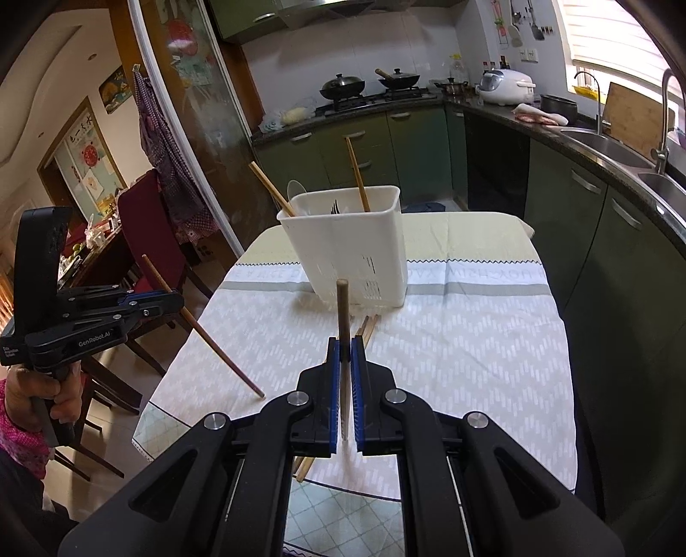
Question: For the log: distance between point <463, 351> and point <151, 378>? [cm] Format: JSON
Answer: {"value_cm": 180.2}

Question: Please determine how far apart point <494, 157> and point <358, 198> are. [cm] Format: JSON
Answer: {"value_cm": 111.1}

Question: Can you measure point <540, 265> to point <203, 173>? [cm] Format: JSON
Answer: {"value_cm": 117.7}

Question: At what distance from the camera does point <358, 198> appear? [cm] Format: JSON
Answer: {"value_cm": 31.4}

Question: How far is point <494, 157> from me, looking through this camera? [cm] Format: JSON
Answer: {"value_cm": 100.6}

